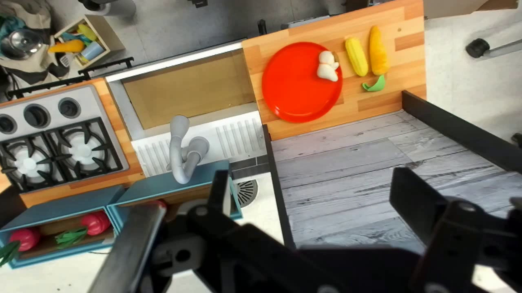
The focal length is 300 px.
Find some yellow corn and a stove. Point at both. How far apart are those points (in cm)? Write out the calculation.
Yellow corn: at (357, 57), depth: about 63.1 cm
Stove: at (61, 126), depth: about 70.7 cm
Offset in the image plane: about 68.8 cm
Depth offset = 70.7 - 63.1 = 7.6 cm
Distance = sqrt(offset in the image plane^2 + depth offset^2) = sqrt(68.8^2 + 7.6^2) = 69.2 cm
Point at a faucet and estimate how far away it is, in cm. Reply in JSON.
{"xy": [176, 150], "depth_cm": 51.1}
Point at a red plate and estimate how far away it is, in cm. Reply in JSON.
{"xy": [297, 89], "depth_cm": 66.9}
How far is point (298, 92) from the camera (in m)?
0.67
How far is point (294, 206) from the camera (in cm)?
46.6
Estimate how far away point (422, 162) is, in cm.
49.2
